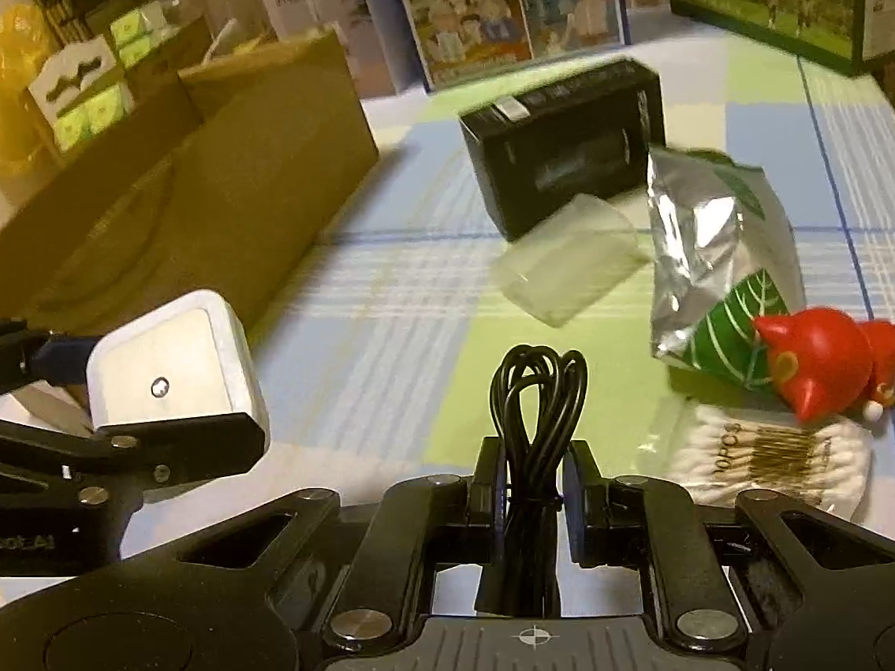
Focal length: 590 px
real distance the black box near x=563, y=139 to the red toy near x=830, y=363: 8.4 in
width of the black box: 3.2 in
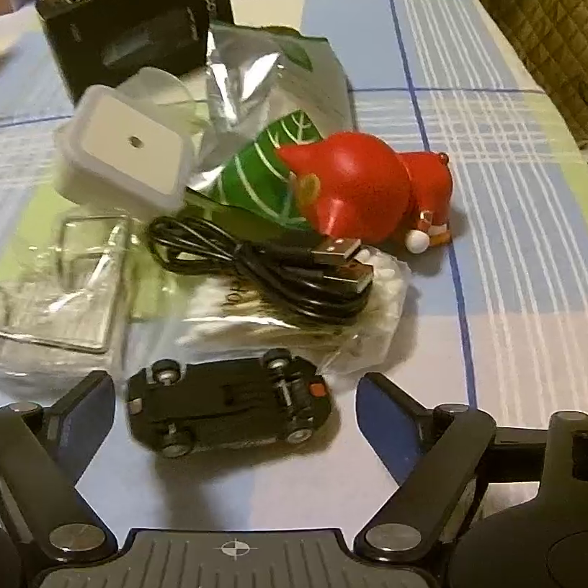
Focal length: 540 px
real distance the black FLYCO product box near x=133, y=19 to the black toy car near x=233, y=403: 10.4 in
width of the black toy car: 1.1 in
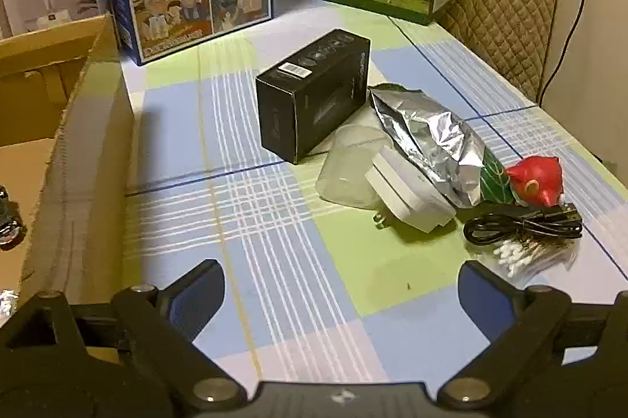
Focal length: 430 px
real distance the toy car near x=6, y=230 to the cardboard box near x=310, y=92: 12.1 in
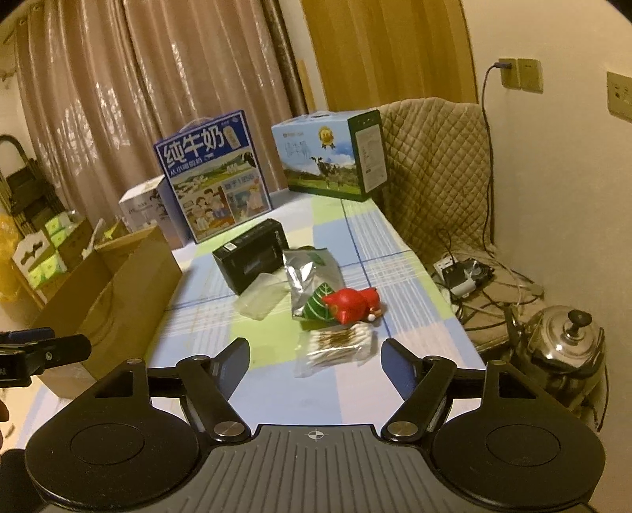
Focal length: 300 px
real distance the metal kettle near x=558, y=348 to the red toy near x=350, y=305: 17.3 in
